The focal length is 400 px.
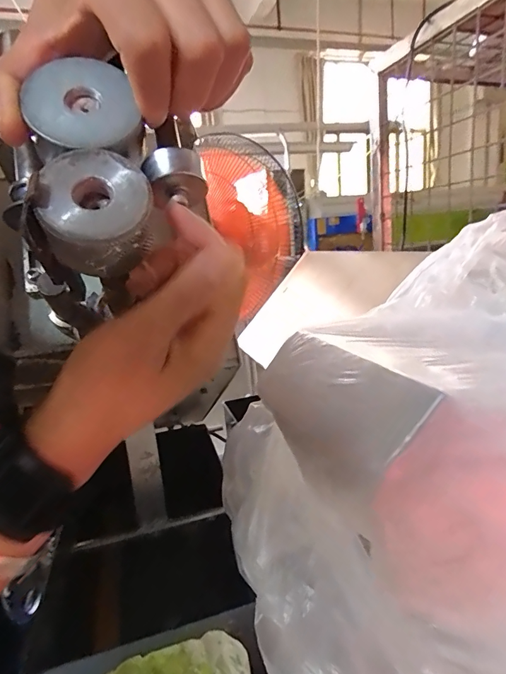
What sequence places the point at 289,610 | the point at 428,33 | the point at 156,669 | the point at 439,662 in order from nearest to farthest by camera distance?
the point at 439,662
the point at 289,610
the point at 156,669
the point at 428,33

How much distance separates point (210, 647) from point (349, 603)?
4.81 inches

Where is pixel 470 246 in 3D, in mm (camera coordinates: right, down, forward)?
(147, -61, 272)

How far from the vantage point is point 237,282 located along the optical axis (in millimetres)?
196

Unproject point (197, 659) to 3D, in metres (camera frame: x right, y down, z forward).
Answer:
(-0.035, 0.206, 0.256)

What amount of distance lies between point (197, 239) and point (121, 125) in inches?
2.37

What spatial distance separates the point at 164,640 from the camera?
0.255m

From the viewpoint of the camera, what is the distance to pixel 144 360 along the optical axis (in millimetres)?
178

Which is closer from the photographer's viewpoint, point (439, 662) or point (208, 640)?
point (439, 662)

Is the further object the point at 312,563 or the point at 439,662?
the point at 312,563

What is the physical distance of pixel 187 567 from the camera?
20.67 inches

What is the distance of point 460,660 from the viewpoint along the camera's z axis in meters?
0.165

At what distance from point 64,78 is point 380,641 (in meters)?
0.289

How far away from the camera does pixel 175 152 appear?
0.615 ft

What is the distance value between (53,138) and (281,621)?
0.811 feet

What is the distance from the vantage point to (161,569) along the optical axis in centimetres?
52.4

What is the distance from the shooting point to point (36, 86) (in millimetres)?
174

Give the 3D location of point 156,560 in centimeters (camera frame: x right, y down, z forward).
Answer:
(-12.8, 29.7, 53.0)

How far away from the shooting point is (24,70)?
0.174 m

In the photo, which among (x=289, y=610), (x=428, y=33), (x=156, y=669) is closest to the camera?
(x=289, y=610)

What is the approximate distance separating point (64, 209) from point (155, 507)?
0.339 m

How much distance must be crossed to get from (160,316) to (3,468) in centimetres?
10.0

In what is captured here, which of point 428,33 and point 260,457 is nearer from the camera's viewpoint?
point 260,457
